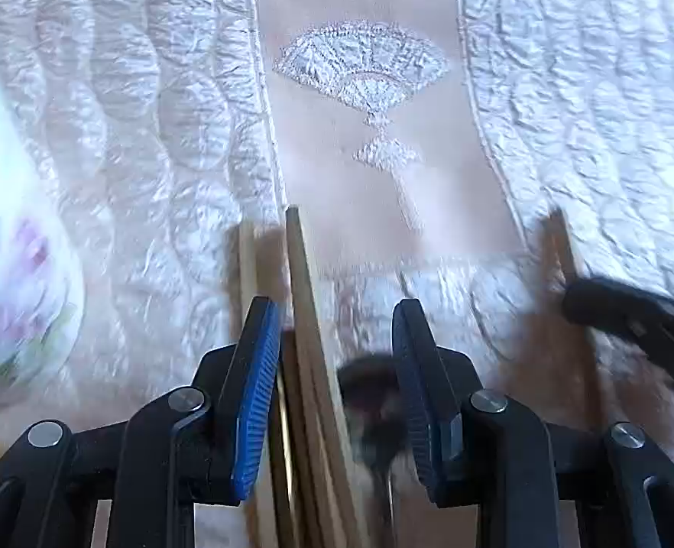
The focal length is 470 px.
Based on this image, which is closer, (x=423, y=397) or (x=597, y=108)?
(x=423, y=397)

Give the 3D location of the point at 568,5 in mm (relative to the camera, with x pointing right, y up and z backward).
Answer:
(128, 141, -203)

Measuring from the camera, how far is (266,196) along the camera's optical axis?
0.609 feet

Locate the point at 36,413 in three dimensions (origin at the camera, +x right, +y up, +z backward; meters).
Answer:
(-0.116, -0.059, -0.152)

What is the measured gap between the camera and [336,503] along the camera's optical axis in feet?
0.483

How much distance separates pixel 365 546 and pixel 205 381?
98 millimetres

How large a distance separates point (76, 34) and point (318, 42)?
0.111 metres

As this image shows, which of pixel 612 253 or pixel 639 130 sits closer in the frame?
pixel 612 253

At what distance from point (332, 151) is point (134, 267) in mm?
94

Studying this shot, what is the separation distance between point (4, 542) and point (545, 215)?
0.220 m

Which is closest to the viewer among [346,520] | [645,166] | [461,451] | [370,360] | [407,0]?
[461,451]

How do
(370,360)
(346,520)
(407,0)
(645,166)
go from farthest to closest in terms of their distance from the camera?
(645,166) > (407,0) > (370,360) > (346,520)

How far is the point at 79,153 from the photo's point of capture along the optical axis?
0.588ft

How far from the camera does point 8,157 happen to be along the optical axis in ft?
0.335

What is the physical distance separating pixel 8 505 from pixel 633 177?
0.904 ft

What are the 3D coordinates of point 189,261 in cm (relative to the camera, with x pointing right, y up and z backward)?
(-5.7, 0.4, -17.7)

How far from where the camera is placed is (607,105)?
0.217 metres

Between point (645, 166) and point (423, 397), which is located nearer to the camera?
point (423, 397)

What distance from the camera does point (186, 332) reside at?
0.555ft

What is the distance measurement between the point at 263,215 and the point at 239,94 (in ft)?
0.176

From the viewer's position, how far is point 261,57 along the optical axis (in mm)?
186

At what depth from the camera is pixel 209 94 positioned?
18.4 centimetres

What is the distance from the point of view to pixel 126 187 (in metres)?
0.181
